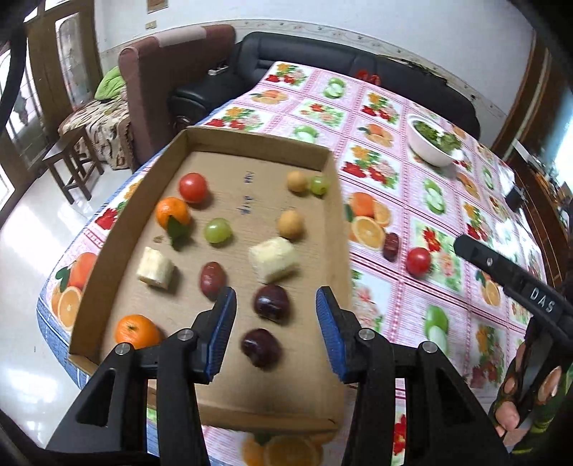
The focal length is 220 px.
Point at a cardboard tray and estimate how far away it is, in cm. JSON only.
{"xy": [245, 169], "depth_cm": 27.6}
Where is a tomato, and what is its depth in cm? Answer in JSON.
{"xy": [193, 188], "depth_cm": 21.2}
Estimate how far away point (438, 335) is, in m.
0.175
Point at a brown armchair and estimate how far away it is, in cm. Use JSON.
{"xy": [165, 60], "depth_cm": 84.3}
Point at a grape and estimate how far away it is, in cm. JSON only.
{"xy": [217, 230], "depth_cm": 19.5}
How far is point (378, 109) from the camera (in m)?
0.426
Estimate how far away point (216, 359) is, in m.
0.073
